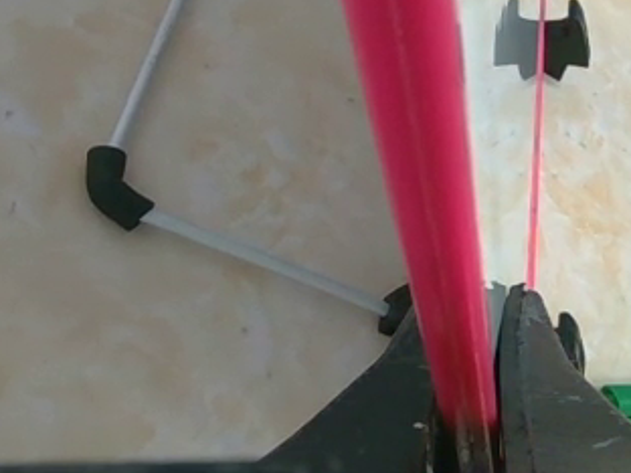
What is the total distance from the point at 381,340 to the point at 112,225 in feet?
0.299

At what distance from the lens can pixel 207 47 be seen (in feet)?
1.008

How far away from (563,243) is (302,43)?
5.13 inches

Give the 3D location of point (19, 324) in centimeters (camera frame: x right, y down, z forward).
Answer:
(-7.5, 2.3, 24.6)

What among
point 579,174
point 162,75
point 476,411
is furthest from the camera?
point 579,174

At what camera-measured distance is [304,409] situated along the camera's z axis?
26.9 cm

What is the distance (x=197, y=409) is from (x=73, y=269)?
2.02 inches

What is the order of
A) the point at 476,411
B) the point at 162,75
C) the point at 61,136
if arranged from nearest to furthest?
the point at 476,411 → the point at 61,136 → the point at 162,75

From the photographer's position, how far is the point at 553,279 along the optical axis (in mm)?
325

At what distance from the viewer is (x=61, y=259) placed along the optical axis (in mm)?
257

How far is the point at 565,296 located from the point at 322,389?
108mm

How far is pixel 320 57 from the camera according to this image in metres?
0.329

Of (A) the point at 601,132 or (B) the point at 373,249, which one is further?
(A) the point at 601,132

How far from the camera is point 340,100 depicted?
324 mm

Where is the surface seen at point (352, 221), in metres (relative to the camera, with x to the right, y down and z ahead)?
(0.014, -0.005, 0.305)

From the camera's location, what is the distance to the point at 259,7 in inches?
12.80

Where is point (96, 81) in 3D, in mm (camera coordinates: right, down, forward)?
(-66, -48, 284)

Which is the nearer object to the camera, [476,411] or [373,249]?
[476,411]

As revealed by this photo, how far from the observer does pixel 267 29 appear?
32.3cm

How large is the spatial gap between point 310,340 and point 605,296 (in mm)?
136

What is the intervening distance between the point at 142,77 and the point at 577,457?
236mm

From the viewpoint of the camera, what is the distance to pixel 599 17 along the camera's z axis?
0.423 m

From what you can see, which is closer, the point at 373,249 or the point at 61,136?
the point at 61,136
